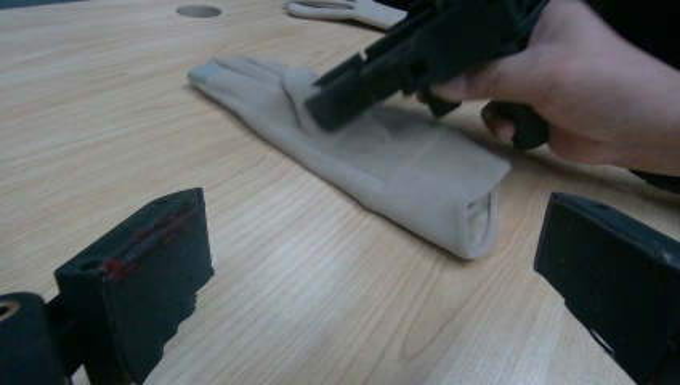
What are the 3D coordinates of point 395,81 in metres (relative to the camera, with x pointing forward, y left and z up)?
(0.182, -0.030, 0.058)

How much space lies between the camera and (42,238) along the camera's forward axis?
15.2 cm

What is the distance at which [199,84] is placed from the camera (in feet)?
0.83

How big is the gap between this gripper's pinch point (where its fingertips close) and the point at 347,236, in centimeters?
6.3

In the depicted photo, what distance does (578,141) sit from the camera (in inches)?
7.95

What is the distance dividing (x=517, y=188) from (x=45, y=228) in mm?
255

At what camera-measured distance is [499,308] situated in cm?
15.3

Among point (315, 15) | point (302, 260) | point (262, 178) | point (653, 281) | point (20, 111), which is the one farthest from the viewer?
point (315, 15)

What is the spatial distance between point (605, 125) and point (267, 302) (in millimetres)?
194

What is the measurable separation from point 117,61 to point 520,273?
330 mm

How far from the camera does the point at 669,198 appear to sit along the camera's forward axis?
9.07 inches

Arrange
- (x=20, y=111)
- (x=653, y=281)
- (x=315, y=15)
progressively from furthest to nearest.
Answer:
(x=315, y=15) > (x=20, y=111) > (x=653, y=281)

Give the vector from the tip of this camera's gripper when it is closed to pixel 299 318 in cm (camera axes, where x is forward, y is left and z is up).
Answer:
(2.6, 2.6, -4.4)

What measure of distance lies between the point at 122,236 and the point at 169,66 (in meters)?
0.27

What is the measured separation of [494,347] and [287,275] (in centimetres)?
9.0

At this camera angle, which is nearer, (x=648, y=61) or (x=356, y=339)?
(x=356, y=339)

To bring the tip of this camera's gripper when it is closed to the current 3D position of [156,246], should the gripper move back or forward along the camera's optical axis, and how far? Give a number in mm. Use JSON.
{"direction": "back", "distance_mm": 45}

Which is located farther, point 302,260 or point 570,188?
point 570,188

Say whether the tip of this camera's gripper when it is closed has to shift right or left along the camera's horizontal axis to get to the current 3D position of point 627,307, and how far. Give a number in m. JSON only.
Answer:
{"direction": "right", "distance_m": 0.046}

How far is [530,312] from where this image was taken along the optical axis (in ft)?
0.50

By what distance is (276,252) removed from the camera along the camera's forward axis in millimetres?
161

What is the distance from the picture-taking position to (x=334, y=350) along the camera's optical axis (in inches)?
5.15

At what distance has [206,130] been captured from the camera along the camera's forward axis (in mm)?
227

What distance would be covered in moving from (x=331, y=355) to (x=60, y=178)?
166 mm

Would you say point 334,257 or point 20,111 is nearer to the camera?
point 334,257

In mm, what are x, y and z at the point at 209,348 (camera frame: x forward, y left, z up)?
(126, 47, -57)

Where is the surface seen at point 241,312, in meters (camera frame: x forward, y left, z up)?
(0.138, 0.039, -0.048)
